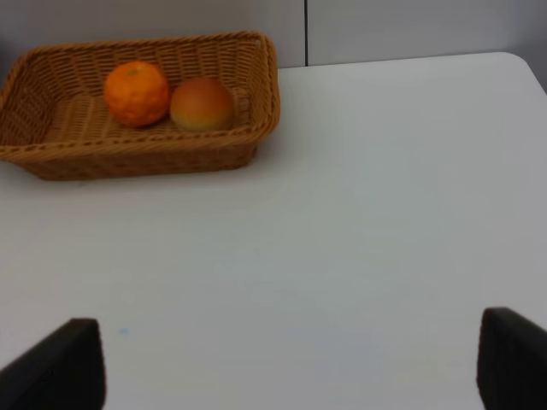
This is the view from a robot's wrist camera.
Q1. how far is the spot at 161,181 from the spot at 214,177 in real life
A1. Approximately 0.057 m.

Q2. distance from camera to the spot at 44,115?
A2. Approximately 0.607 m.

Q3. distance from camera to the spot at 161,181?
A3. Approximately 0.552 m.

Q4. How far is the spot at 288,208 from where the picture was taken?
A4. Approximately 0.512 m.

